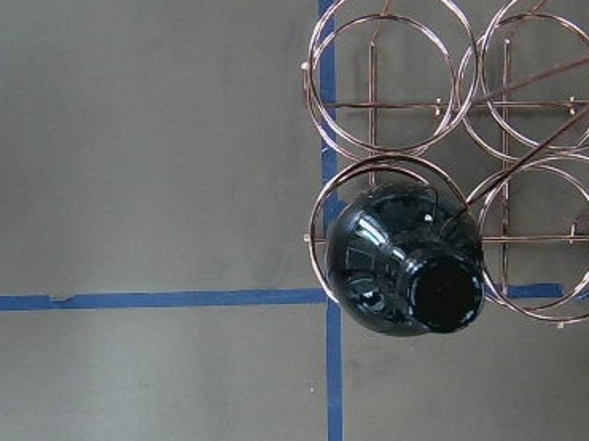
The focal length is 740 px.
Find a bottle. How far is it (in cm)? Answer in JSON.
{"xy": [386, 234], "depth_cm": 31.6}
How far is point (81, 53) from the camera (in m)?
0.482
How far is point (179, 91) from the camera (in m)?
0.483
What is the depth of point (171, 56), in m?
0.481
